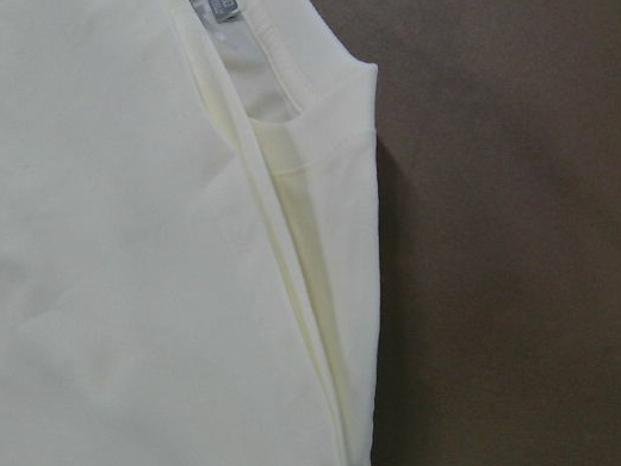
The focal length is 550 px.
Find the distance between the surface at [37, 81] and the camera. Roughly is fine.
Approx. 11 in.

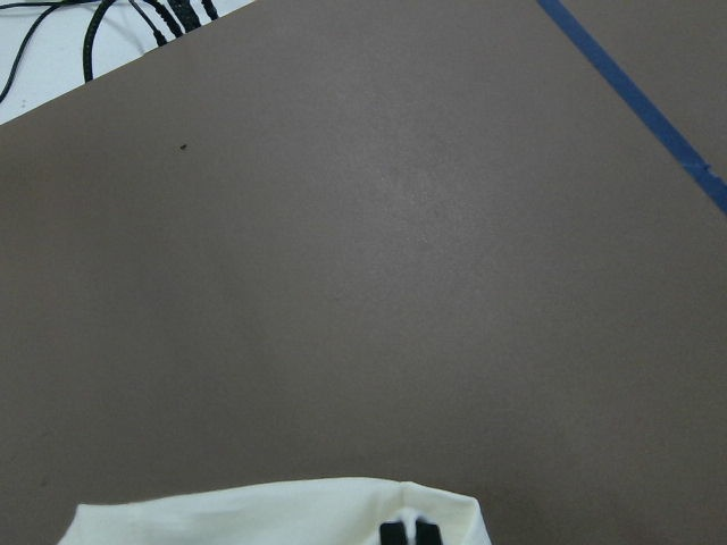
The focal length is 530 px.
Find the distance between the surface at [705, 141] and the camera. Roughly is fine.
Approx. 10 in.

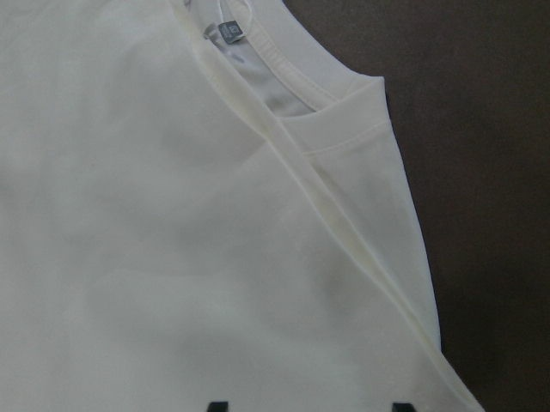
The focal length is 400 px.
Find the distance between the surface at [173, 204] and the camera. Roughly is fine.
Approx. 9 in.

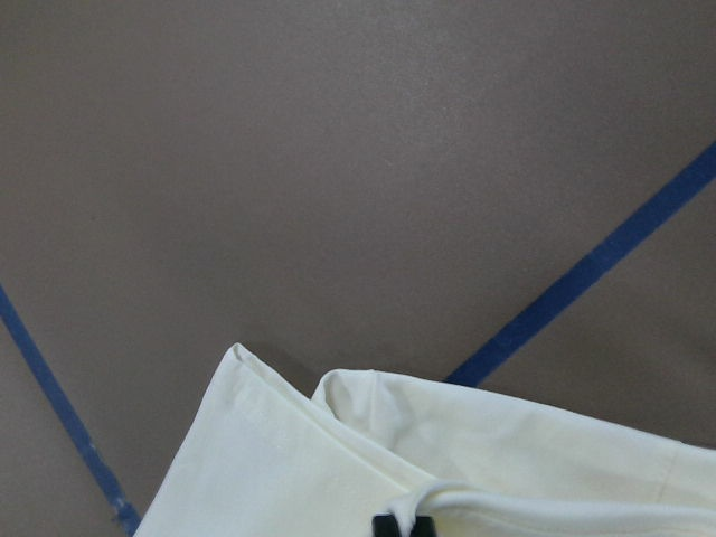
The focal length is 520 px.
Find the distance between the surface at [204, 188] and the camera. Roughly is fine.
Approx. 10 in.

